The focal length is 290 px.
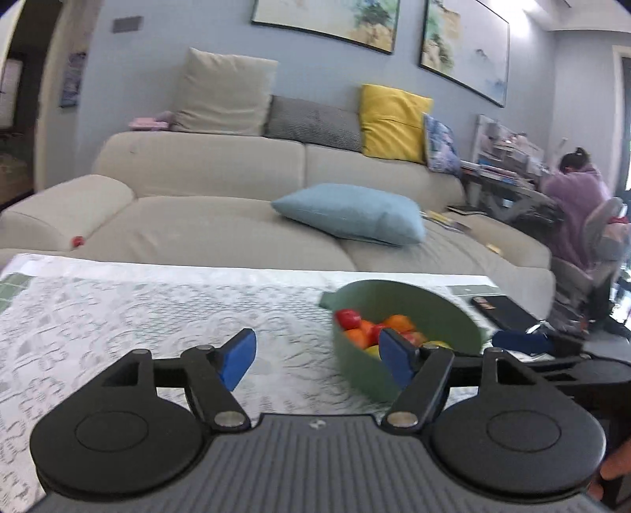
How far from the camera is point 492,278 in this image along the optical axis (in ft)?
2.859

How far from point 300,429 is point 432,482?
30 millimetres

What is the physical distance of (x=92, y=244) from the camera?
0.572 metres

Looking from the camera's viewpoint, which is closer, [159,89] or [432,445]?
[432,445]

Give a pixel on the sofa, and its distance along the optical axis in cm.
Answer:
(221,205), 93.6 cm

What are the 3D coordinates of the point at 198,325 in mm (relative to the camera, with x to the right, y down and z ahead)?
(-169, 87, 387)

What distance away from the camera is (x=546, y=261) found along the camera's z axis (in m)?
1.054

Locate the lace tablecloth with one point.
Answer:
(118, 316)

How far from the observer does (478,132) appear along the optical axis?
63.89 inches

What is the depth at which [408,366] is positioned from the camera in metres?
0.103

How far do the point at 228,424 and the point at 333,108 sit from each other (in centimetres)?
153.5

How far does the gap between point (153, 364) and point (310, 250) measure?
2.167ft

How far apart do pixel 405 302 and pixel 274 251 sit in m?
0.367

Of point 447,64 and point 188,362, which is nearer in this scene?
point 188,362

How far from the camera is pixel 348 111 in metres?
1.390

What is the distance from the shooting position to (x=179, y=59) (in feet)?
3.531

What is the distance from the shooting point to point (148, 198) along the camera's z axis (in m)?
1.003

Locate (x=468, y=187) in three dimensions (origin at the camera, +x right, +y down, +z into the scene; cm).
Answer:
(94.3, -47.8, 162.6)

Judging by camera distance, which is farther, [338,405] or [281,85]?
[281,85]
